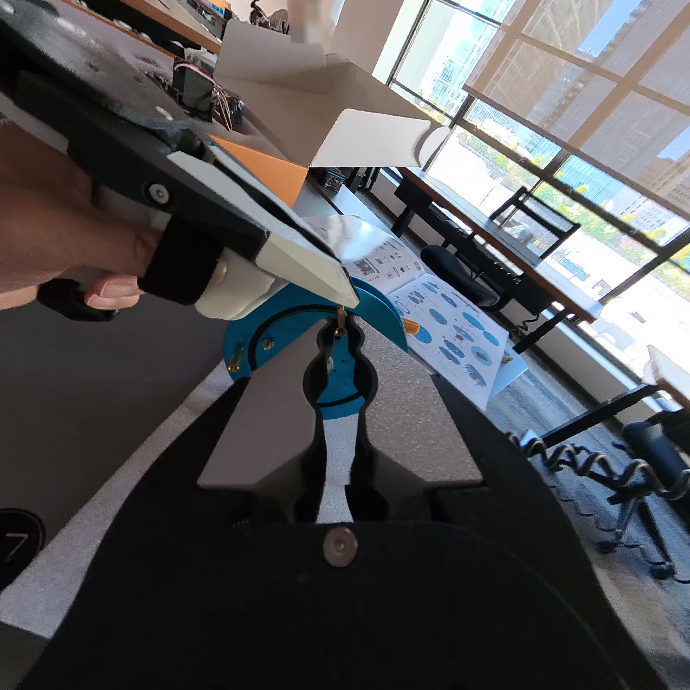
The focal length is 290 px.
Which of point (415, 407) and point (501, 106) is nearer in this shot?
point (415, 407)

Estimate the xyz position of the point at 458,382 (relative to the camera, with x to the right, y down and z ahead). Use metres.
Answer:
(0.155, 0.052, 0.394)

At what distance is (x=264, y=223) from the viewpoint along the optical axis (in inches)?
4.58

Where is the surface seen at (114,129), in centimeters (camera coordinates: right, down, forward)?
(-6.9, -6.5, 8.7)

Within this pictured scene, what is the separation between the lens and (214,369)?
0.224 meters

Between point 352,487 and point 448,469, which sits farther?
point 352,487

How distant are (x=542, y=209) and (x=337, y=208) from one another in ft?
5.606

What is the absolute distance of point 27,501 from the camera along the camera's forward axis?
0.434 ft

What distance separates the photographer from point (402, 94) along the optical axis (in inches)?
142.83

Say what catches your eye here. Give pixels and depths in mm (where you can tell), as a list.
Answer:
- small brass standoff (340, 328)
- screw (267, 344): 182 mm
- blue plate (377, 317): 175 mm

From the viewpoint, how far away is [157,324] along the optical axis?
0.750 feet

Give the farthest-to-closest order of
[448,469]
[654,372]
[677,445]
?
[654,372], [677,445], [448,469]

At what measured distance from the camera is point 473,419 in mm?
79

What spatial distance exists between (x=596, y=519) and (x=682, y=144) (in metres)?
2.840

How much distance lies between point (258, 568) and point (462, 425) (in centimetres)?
5.7

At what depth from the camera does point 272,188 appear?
16.32 inches

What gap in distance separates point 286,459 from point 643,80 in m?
3.867

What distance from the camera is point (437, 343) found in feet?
1.438
